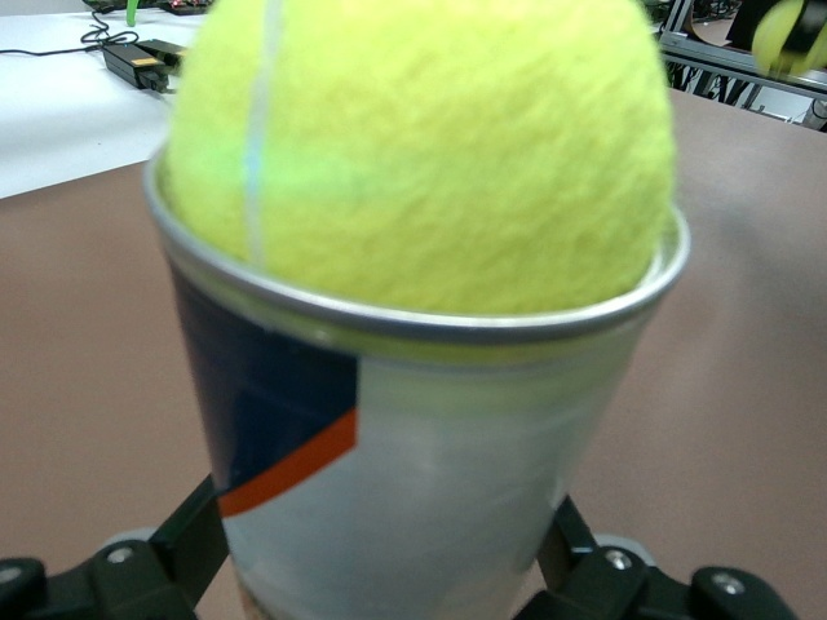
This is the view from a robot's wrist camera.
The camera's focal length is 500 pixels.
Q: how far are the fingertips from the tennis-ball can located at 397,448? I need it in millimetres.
95 mm
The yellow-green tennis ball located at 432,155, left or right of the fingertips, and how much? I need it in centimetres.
1.2 cm to the right
